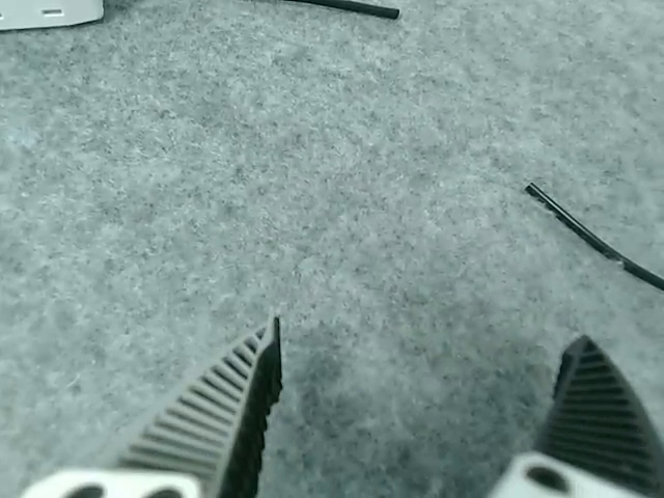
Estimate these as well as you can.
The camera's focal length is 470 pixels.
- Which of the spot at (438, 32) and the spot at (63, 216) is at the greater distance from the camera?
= spot at (438, 32)
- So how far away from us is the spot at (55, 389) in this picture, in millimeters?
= 145
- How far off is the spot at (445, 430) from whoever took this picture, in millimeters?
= 161
